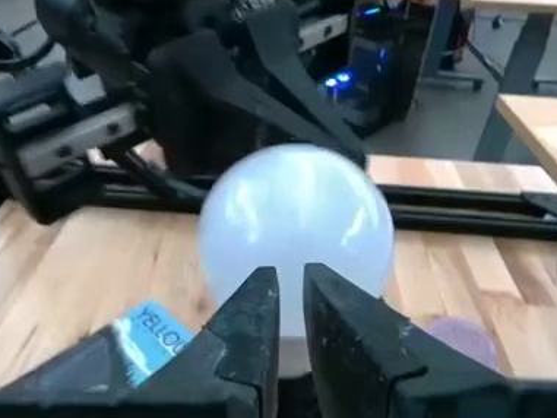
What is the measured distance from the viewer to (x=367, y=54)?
214.0 centimetres

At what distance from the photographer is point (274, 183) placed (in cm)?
14.0

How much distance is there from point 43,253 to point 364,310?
505 millimetres

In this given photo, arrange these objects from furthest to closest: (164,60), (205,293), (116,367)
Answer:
(205,293)
(116,367)
(164,60)

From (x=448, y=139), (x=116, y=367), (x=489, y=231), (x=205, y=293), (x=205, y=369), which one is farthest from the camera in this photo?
(x=448, y=139)

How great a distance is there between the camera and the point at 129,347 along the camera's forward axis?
40.7cm

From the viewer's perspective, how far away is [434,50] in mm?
2660

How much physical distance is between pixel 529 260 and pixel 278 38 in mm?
478

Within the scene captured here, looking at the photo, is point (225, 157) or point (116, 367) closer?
point (225, 157)

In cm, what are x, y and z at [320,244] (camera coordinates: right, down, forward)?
(1.2, 1.0, 13.6)

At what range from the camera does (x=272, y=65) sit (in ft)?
0.617

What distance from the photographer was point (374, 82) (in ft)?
7.113

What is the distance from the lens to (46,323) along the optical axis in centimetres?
42.9

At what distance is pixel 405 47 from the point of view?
2222 millimetres

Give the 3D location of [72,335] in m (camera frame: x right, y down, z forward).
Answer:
(-0.189, 0.116, 0.421)

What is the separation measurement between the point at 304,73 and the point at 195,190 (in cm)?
40.5

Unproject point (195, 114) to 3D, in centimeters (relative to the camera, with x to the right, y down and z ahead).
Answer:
(-3.3, -3.7, 18.4)

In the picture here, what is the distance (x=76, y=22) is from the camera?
20.5 centimetres

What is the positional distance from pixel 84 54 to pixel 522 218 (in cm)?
55.3

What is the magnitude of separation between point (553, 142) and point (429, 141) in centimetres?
150.9

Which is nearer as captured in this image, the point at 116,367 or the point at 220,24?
the point at 220,24

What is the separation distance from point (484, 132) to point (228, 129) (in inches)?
78.47

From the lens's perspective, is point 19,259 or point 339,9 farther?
point 19,259
